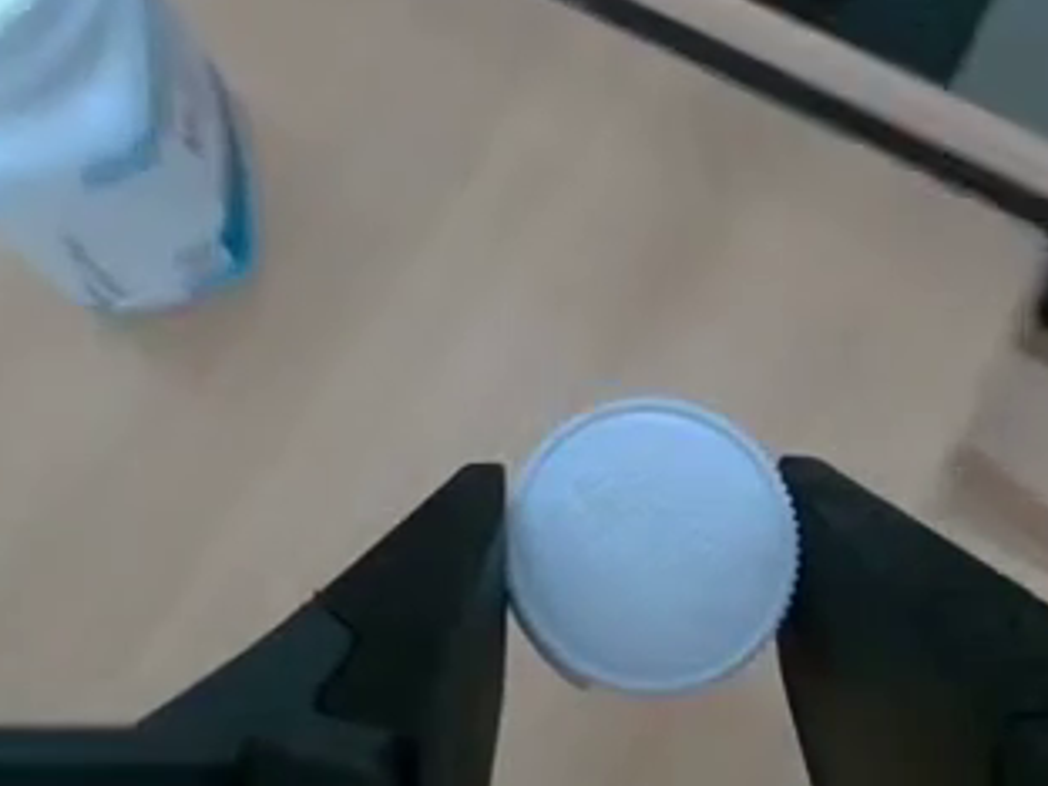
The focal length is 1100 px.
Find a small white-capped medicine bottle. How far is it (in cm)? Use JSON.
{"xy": [653, 542], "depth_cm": 9.6}
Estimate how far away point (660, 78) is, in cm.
22.4
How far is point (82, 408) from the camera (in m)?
0.210
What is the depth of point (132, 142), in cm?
16.3
